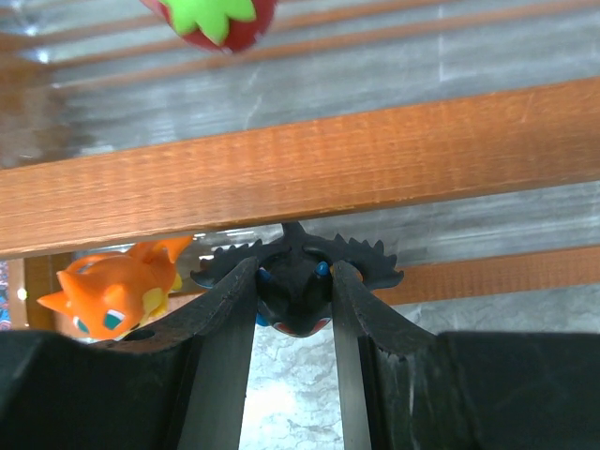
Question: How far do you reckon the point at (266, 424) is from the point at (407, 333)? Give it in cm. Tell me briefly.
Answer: Going straight from the point at (266, 424) to the point at (407, 333) covers 18.8 cm.

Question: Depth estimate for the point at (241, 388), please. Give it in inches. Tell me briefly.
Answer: The point at (241, 388) appears at a camera distance of 4.5 in.

